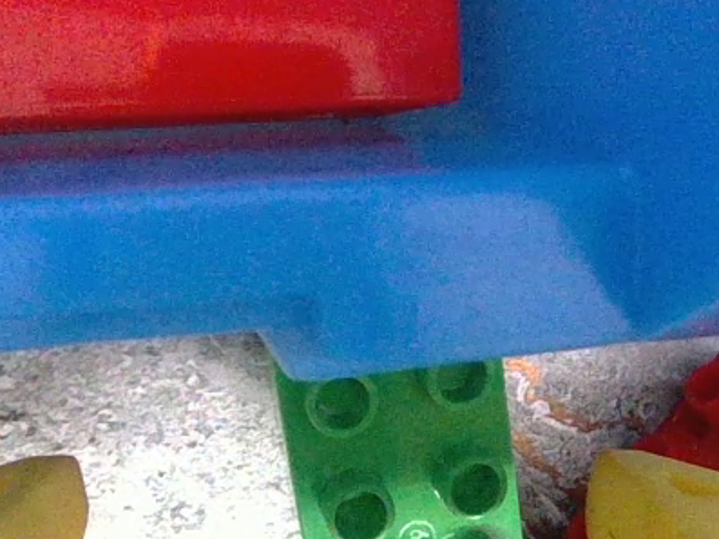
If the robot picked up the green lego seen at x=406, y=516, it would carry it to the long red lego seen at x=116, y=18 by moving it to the left in the frame.
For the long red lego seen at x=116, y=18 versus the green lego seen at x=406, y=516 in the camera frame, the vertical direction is up.
